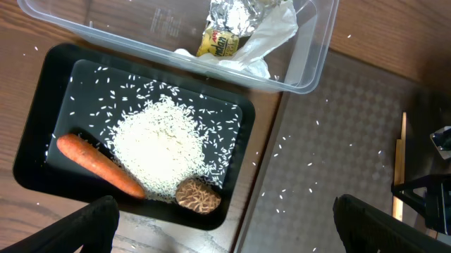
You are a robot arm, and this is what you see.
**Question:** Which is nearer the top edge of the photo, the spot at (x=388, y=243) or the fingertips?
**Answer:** the fingertips

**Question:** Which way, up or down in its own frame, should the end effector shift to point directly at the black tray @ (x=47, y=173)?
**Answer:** down

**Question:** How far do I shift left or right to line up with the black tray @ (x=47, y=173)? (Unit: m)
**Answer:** 0.251 metres left

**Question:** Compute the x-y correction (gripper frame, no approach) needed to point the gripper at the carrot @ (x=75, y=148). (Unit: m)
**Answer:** 0.198 metres left, 0.084 metres down

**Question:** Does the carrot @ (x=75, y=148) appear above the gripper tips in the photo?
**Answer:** yes

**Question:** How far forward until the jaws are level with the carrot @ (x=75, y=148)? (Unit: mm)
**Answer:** about 183 millimetres

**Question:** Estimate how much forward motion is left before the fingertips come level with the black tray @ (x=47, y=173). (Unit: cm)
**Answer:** about 18.4 centimetres

